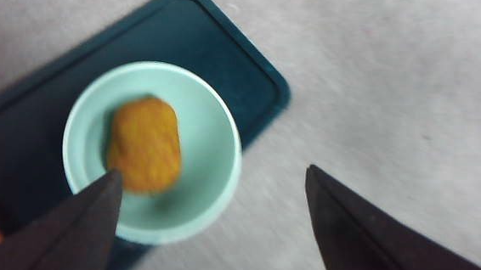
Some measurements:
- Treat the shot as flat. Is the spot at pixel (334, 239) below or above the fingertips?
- Below
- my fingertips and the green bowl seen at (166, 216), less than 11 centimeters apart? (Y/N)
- N
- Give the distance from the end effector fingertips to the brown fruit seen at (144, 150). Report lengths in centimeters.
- About 16.5 centimeters
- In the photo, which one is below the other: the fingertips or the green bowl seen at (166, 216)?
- The green bowl seen at (166, 216)
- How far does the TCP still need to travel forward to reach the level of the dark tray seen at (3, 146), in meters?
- About 0.146 meters
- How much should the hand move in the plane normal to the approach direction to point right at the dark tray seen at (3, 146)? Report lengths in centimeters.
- Left: 15.7 centimeters, down: 7.1 centimeters
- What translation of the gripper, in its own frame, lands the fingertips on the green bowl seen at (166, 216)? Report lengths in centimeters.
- Left: 3.5 centimeters, down: 11.2 centimeters, forward: 11.8 centimeters
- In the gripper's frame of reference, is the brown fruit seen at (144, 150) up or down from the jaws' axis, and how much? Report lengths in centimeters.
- Down: 7.1 centimeters
